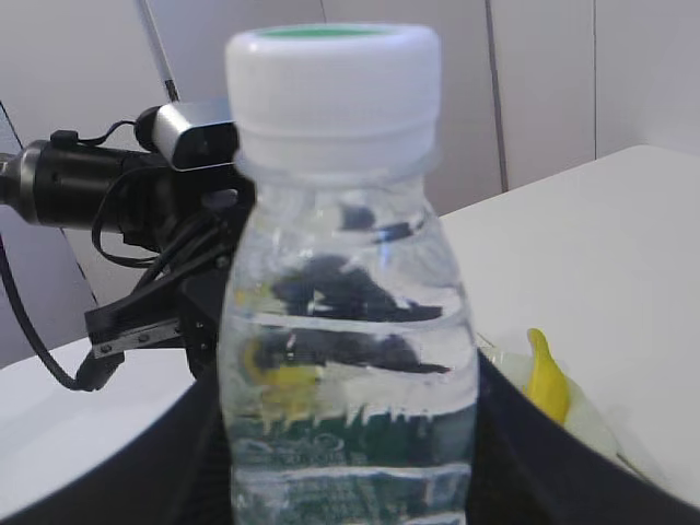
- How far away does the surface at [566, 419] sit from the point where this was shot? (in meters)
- About 0.474 meters.
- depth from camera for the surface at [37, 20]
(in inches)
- Its depth is about 41.3 inches.
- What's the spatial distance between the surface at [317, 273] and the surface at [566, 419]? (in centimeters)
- Close to 45.4 centimeters.
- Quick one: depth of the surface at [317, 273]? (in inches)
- The camera is 3.6 inches from the surface at [317, 273].
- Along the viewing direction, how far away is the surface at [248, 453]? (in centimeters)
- Its depth is about 9.4 centimeters.
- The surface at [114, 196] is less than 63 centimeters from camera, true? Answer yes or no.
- Yes
